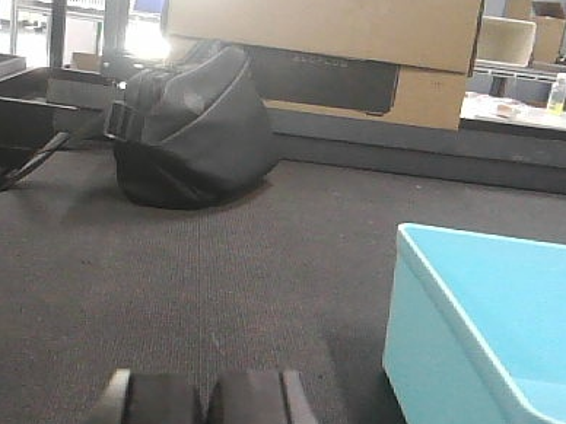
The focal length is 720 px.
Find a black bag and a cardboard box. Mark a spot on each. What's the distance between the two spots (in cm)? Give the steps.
Black bag: pixel (190, 131), depth: about 85.1 cm
Cardboard box: pixel (320, 25), depth: about 124.8 cm
Offset across the image: about 32.0 cm
Depth offset = 124.8 - 85.1 = 39.7 cm
Straight-line distance = sqrt(offset across the image^2 + depth offset^2) = sqrt(32.0^2 + 39.7^2) = 51.0 cm
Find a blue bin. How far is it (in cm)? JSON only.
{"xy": [531, 350], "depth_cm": 49.3}
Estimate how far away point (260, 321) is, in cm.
54.9
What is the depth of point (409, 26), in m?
1.244
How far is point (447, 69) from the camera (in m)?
1.271
